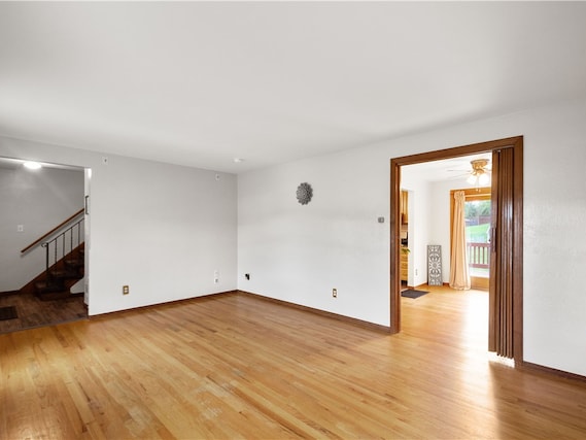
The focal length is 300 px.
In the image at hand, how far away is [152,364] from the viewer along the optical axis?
2.95m

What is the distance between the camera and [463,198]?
6.51m

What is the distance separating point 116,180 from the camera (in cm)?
466

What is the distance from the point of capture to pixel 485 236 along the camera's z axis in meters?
6.78

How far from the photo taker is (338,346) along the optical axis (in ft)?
10.9

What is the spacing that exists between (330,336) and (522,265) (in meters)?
2.16

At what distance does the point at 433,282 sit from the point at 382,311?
11.6 feet

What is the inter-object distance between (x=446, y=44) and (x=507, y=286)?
2.34 meters

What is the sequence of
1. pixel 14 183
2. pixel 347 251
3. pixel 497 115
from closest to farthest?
pixel 497 115
pixel 347 251
pixel 14 183

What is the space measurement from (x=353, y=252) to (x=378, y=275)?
472 mm

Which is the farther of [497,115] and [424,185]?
[424,185]

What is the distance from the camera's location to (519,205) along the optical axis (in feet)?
9.06

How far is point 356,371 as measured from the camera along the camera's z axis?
8.92 feet

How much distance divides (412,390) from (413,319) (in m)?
1.96

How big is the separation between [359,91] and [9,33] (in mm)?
2235

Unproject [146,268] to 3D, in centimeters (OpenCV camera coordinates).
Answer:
(-235, 78, 494)

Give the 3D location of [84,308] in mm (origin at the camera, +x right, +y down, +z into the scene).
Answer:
(-3362, 1437, 5014)

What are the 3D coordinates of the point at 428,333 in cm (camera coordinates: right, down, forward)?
(170, 141, 368)

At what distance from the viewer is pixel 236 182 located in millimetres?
6229

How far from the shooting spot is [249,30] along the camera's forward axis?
1.68 m

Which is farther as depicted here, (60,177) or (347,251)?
(60,177)

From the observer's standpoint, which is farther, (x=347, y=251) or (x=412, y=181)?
(x=412, y=181)

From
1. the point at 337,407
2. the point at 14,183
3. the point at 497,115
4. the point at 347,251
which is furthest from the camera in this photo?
the point at 14,183
